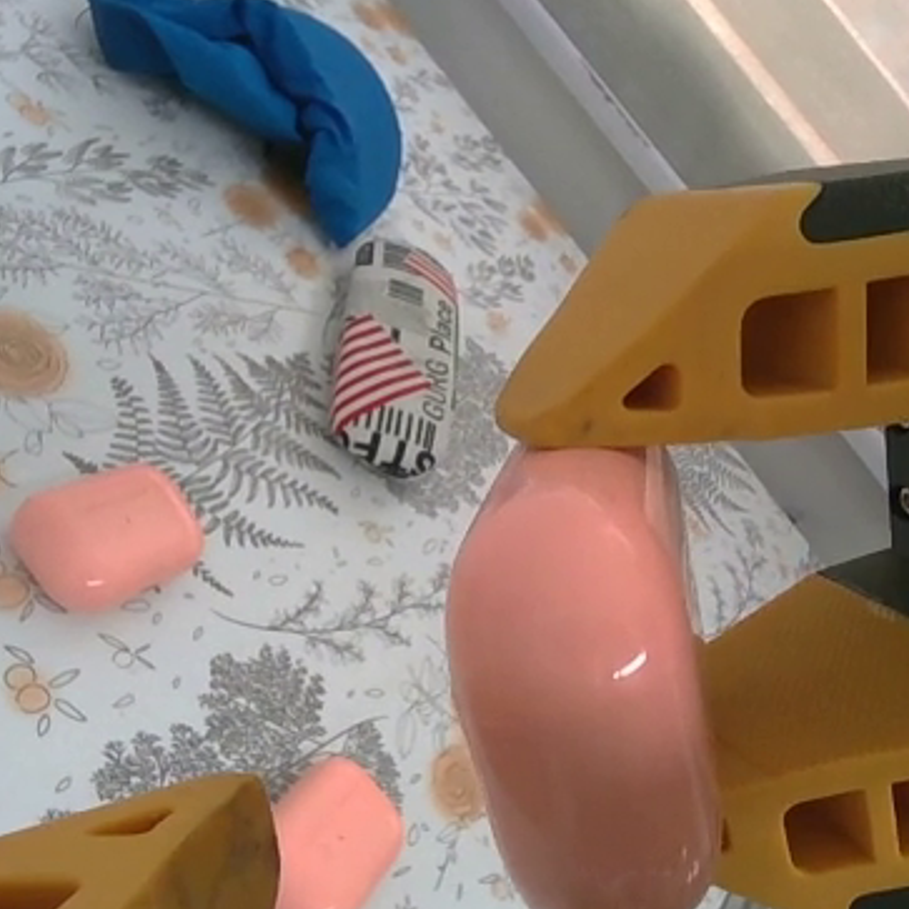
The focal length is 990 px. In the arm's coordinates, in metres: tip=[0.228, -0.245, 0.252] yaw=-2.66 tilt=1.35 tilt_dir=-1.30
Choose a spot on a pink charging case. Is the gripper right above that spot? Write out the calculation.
Pink charging case: pixel (574, 704)
Spot straight below the gripper: (620, 818)
Error right in the picture ≈ -0.017 m
Error up in the picture ≈ -0.001 m
Picture right, in the arm's axes = (cos(yaw), sin(yaw)) = (cos(-2.66), sin(-2.66)) = (-0.886, -0.463)
Picture up, in the arm's axes = (-sin(yaw), cos(yaw)) = (0.463, -0.886)
Move = error right · picture right + error up · picture up = -0.017 · (-0.886, -0.463) + (-0.001) · (0.463, -0.886) = (0.015, 0.009) m
New position = tip + move = (0.228, -0.245) + (0.015, 0.009) = (0.243, -0.236) m
Length of the move = √(0.015² + 0.009²) = 0.017 m
Lined up (within 0.02 m)? 0.017 < 0.02, so yes
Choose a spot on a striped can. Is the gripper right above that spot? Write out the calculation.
Striped can: pixel (391, 364)
Spot straight below the gripper: (620, 818)
Error right in the picture ≈ 0.057 m, after correcting for the viewing angle (in raw pixels, the point is left of the landing spot)
Error up in the picture ≈ 0.330 m
Picture right, in the arm's axes = (cos(yaw), sin(yaw)) = (cos(-2.66), sin(-2.66)) = (-0.886, -0.463)
Picture up, in the arm's axes = (-sin(yaw), cos(yaw)) = (0.463, -0.886)
Move = error right · picture right + error up · picture up = 0.057 · (-0.886, -0.463) + 0.330 · (0.463, -0.886) = (0.102, -0.319) m
New position = tip + move = (0.228, -0.245) + (0.102, -0.319) = (0.330, -0.564) m
Length of the move = √(0.102² + (-0.319)²) = 0.335 m
Lined up (within 0.02 m)? 0.335 ≥ 0.02, so no
